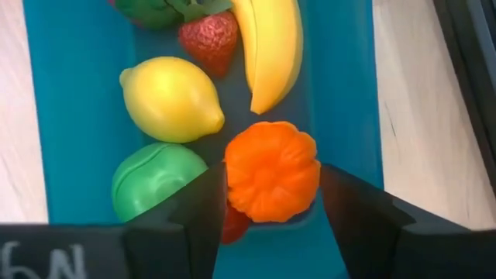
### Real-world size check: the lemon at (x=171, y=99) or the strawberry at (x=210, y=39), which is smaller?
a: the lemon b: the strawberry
b

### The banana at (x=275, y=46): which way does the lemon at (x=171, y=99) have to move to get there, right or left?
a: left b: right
b

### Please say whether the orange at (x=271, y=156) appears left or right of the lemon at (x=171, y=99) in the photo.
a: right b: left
a

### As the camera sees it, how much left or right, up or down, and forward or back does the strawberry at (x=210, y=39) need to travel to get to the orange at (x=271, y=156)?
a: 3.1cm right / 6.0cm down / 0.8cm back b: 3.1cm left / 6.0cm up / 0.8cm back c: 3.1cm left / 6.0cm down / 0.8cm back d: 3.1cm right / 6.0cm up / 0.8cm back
a

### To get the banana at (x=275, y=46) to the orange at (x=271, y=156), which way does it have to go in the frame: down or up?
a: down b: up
a

